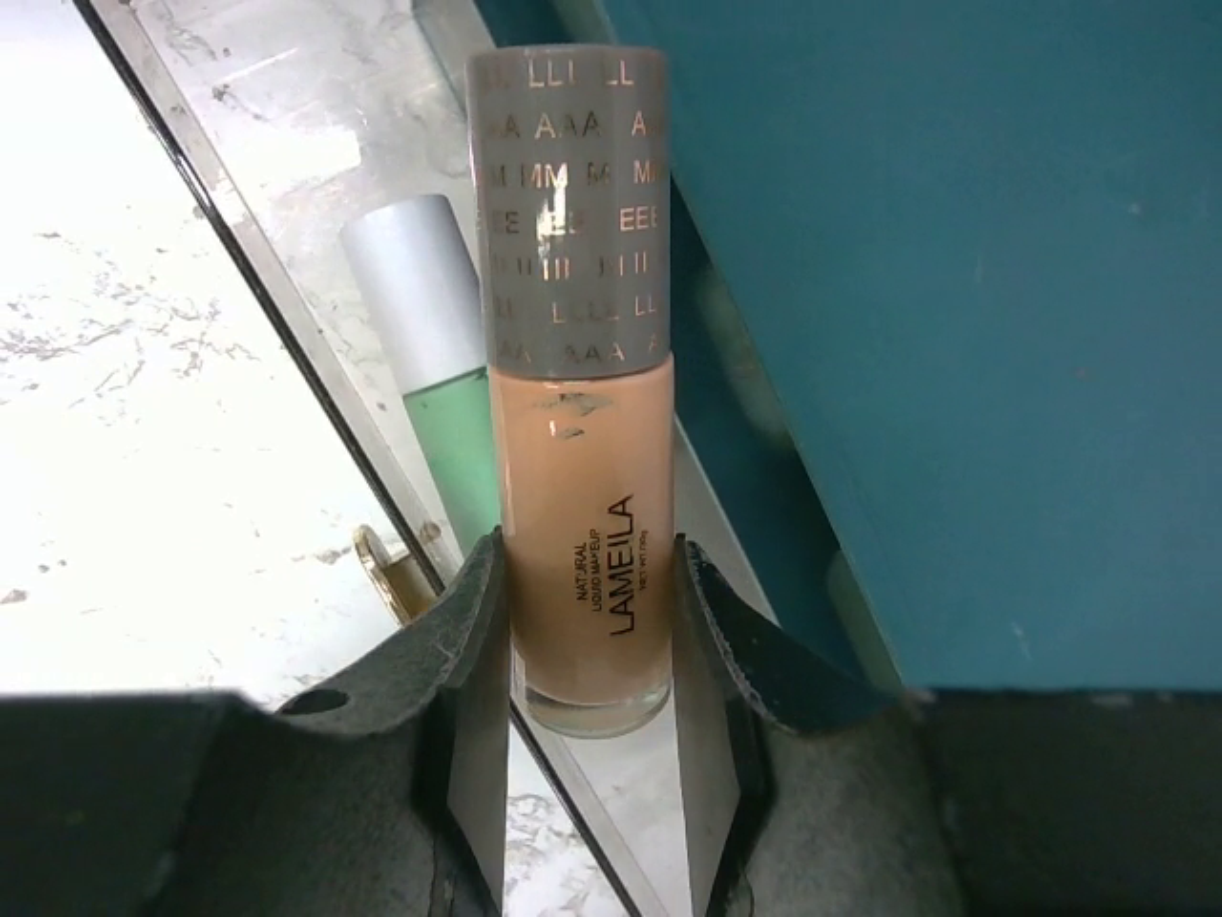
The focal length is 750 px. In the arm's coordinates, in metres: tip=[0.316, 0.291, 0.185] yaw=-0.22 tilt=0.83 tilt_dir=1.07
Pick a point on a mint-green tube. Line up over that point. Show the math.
Mint-green tube: pixel (451, 411)
Where the gripper would land: (597, 564)
Gap right in the picture ~ -0.023 m
Gap up in the picture ~ 0.030 m
Picture right, in the arm's axes = (cos(yaw), sin(yaw)) = (cos(-0.22), sin(-0.22)) = (0.976, -0.218)
Picture up, in the arm's axes = (-sin(yaw), cos(yaw)) = (0.218, 0.976)
Move = gap right * picture right + gap up * picture up = -0.023 * (0.976, -0.218) + 0.030 * (0.218, 0.976) = (-0.016, 0.034) m
Target = tip + move = (0.316, 0.291) + (-0.016, 0.034) = (0.300, 0.325) m
Distance to move = sqrt((-0.016)**2 + 0.034**2) = 0.038 m
Lined up to begin with (within 0.02 m)? 0.038 >= 0.02, so no
